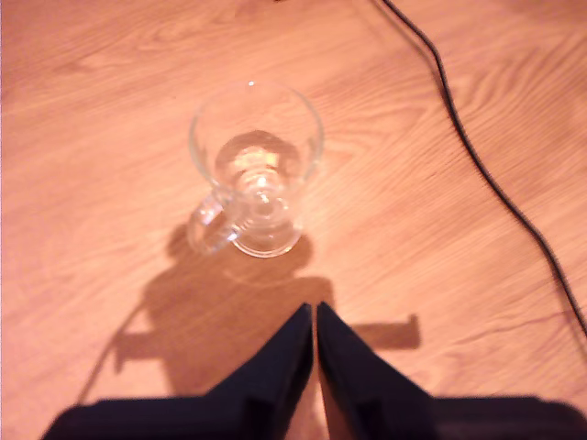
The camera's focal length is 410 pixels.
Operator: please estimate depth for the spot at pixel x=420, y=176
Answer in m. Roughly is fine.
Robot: 0.32 metres
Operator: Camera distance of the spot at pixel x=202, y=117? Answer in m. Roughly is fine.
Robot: 0.20 metres
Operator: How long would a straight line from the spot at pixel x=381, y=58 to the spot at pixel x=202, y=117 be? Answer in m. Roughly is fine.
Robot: 0.21 metres
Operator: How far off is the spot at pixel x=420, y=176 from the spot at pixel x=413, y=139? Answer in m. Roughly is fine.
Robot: 0.03 metres
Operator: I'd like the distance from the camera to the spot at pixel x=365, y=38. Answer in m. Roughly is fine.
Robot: 0.36 metres
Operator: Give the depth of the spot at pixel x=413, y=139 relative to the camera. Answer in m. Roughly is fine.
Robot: 0.33 metres
